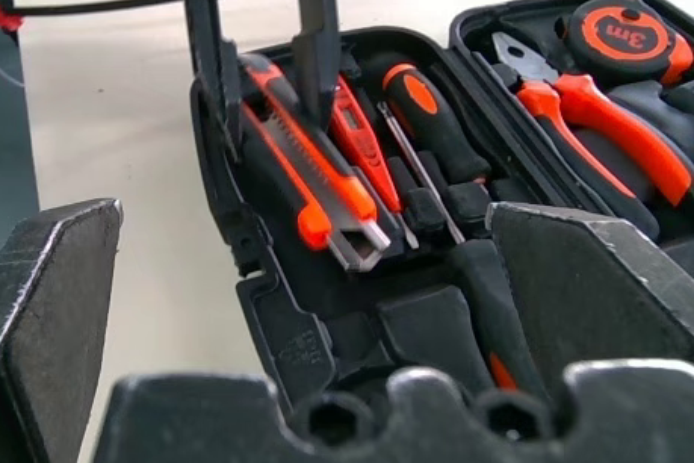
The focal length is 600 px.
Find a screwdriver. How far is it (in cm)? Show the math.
Location: (413, 97)
Opposite edges: (410, 133), (448, 105)
Span in pixels = √((448 − 410)² + (133 − 105)²) = 47 px
True span ≈ 2.2 cm
Depth = focal length × true span / span in pixels = 600 × 2.2 / 47 = 28.1 cm
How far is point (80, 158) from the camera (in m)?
0.306
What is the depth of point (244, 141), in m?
0.265
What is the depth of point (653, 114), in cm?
28.3
